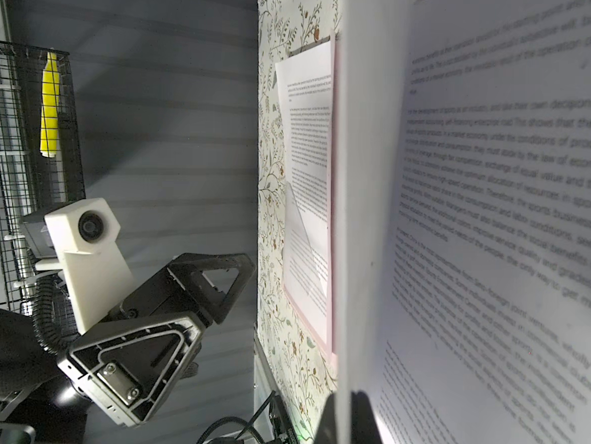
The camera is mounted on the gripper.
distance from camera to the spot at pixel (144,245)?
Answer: The spot at pixel (144,245) sits about 0.703m away.
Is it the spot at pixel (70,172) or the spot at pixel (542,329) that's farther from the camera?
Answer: The spot at pixel (70,172) is the more distant one.
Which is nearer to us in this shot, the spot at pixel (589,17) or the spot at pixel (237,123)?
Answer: Should be the spot at pixel (589,17).
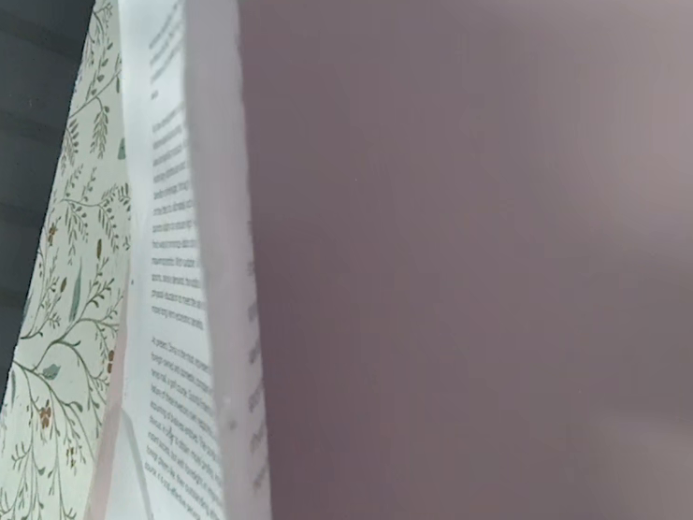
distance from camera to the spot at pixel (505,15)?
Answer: The spot at pixel (505,15) sits about 0.148m away.
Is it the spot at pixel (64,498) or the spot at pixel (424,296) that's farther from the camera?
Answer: The spot at pixel (64,498) is the more distant one.
